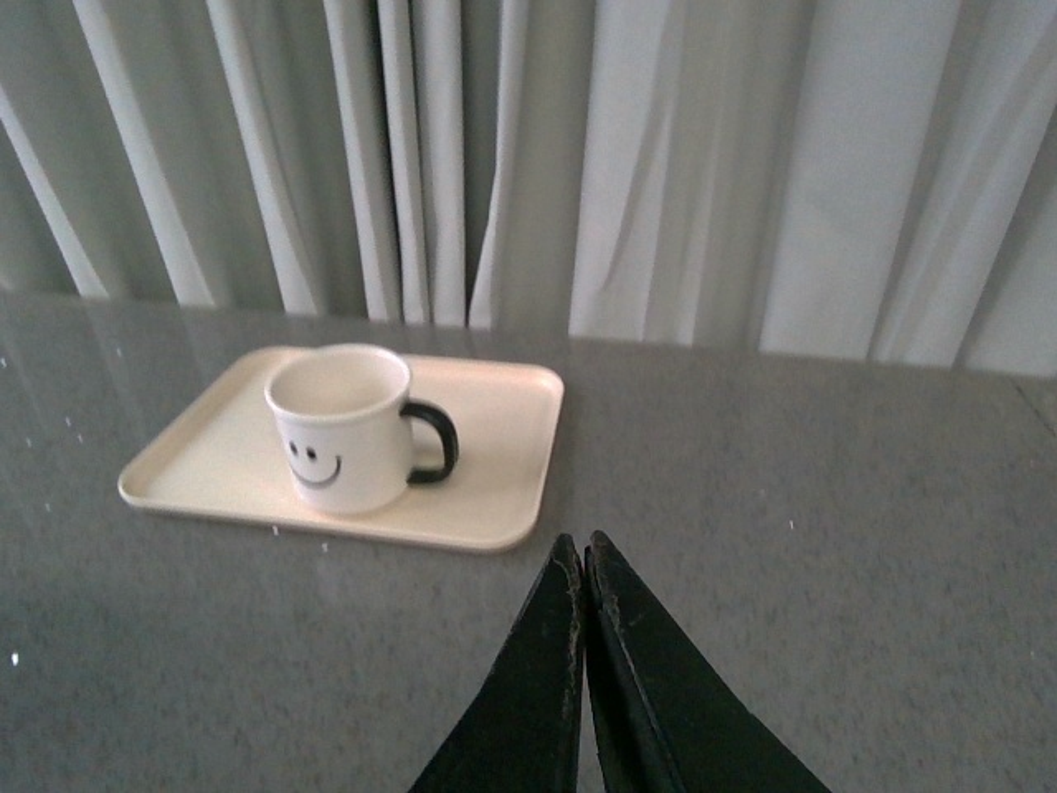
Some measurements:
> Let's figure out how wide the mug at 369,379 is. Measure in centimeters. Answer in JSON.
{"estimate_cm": 9.4}
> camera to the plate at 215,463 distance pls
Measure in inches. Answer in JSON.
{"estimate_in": 19.8}
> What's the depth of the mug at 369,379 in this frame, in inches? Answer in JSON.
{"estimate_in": 18.7}
